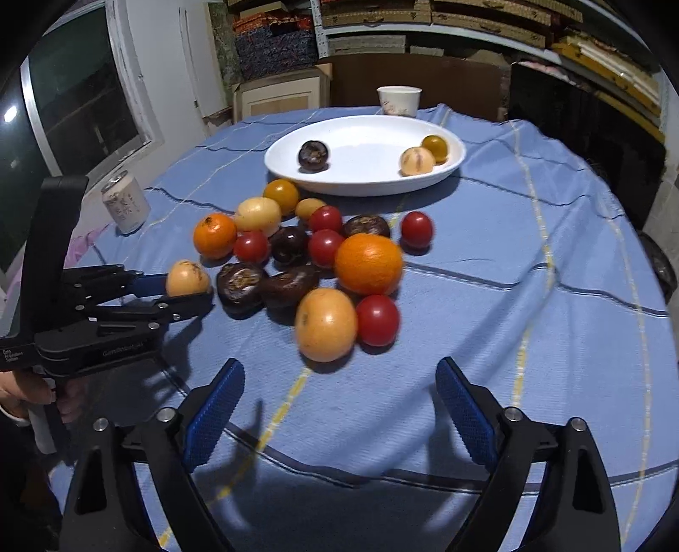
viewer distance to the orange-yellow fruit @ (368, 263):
15.5 cm
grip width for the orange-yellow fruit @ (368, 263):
4.2 cm
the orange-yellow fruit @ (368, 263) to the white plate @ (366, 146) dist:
26.9 cm
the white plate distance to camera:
34.1 cm
